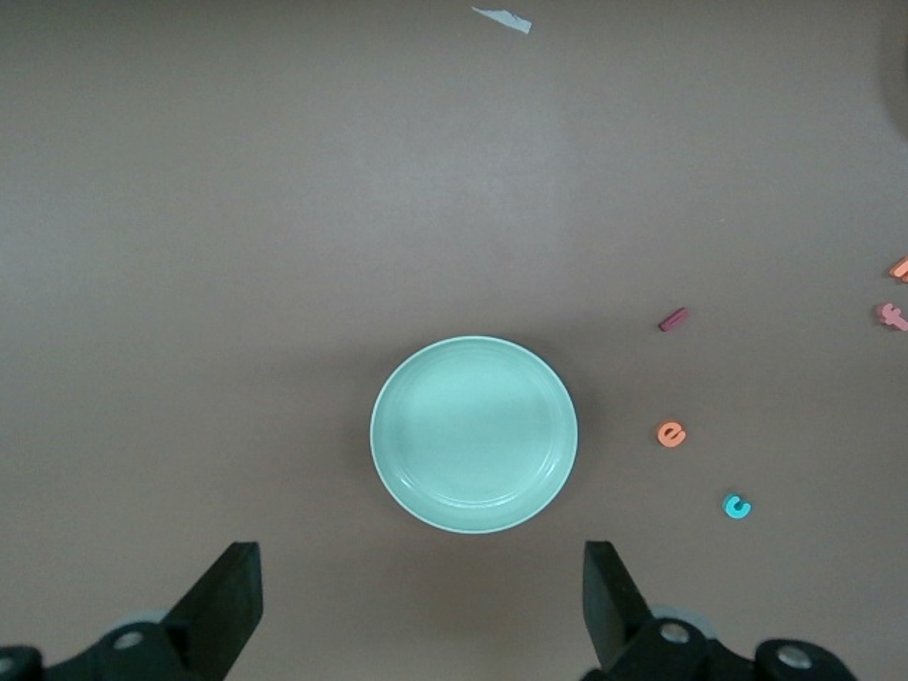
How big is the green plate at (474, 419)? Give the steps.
Physical size ~ 19.6 cm
Edge pixels: (371, 434), (576, 434)
Apparent size = 576 - 371 = 205 px
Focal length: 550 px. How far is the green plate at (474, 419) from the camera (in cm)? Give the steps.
Distance = focal length * physical size / apparent size = 550 * 19.6 / 205 = 52.6 cm
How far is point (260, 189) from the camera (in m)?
0.512
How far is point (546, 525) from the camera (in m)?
0.564
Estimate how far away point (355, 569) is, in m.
0.576
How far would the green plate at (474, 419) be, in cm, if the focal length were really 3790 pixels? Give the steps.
Distance = focal length * physical size / apparent size = 3790 * 19.6 / 205 = 362.4 cm
